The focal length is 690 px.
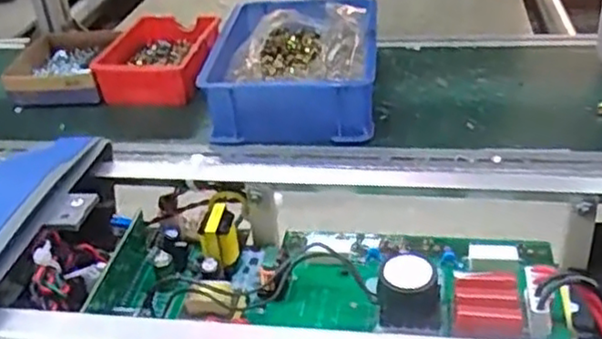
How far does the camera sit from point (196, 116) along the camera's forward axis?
3.140 feet

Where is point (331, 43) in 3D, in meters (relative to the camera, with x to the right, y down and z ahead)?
(0.037, -0.154, 0.846)

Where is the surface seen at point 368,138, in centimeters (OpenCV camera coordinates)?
(8.2, -3.8, 83.6)

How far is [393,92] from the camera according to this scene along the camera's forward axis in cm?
94.7

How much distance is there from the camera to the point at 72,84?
0.970m

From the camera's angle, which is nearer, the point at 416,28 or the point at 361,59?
the point at 361,59

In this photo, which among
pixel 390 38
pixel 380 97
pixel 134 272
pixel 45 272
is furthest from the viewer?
pixel 390 38

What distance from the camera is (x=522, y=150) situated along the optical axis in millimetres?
805

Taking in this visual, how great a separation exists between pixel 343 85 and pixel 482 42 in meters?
0.383

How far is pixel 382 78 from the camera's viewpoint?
980 millimetres

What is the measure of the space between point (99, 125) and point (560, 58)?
0.674 meters

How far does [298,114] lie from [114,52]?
34.4cm

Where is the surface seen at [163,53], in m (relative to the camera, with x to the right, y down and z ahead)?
(-0.211, -0.178, 1.061)

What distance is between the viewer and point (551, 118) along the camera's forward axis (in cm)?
86.2

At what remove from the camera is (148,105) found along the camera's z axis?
3.192ft

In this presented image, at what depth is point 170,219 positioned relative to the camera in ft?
1.210

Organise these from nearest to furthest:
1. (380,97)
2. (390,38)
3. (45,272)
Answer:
1. (45,272)
2. (380,97)
3. (390,38)

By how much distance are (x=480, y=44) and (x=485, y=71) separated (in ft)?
0.331

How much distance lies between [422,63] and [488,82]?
109mm

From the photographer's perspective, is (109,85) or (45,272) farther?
(109,85)

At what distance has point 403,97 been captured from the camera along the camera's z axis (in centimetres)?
93.5

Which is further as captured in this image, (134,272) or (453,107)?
(453,107)

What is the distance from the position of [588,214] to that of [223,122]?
575 millimetres
